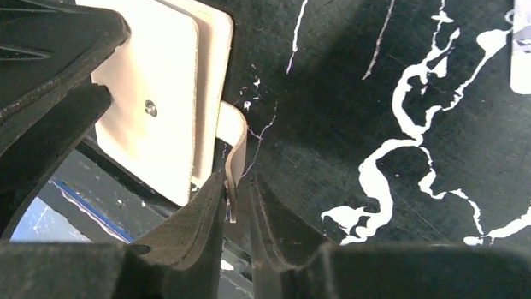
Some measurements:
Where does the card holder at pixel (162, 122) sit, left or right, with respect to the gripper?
left
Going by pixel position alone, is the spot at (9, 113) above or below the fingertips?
above
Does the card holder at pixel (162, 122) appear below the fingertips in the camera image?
no
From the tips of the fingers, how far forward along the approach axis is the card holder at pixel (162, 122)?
38 mm
